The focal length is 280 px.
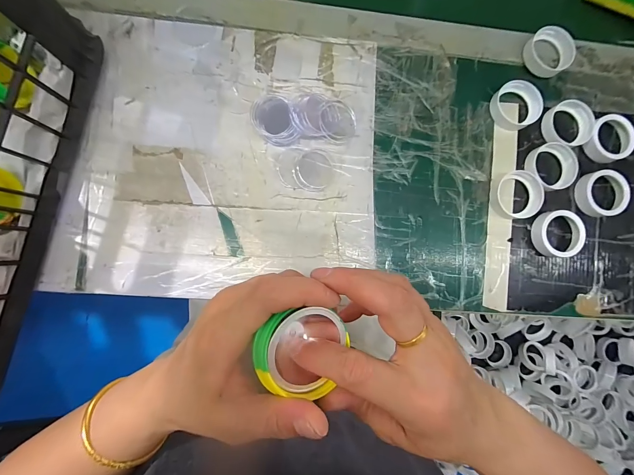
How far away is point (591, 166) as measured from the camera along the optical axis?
0.338 metres

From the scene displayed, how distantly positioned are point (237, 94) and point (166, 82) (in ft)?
0.249

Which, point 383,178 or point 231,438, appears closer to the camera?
point 231,438

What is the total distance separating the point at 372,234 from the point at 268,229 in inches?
4.56

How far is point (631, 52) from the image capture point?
34.8 cm

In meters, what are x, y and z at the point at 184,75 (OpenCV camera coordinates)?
(-0.144, -0.178, 0.308)

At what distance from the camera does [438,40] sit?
333mm

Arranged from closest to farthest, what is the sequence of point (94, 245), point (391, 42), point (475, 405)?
point (475, 405) < point (94, 245) < point (391, 42)

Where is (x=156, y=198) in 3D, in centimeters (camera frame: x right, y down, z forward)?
(-17.0, -4.1, 29.7)

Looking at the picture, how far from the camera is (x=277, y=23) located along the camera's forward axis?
32.0 cm

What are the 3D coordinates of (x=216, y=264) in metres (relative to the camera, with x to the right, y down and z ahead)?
(-0.108, 0.029, 0.302)

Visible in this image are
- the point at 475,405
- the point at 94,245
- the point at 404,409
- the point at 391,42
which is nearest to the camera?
the point at 404,409

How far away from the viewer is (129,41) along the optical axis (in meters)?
0.305

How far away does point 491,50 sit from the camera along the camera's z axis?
0.335 m

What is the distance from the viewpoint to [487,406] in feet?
0.554

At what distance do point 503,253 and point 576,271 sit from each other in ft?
0.302

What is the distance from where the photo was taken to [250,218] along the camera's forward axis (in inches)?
12.11

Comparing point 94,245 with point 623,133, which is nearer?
point 94,245

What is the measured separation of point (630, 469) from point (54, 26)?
1102 millimetres

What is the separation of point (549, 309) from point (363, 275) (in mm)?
307

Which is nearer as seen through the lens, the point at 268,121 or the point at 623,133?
the point at 268,121

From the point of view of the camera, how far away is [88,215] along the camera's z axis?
0.956ft

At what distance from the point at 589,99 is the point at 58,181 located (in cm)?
60.4
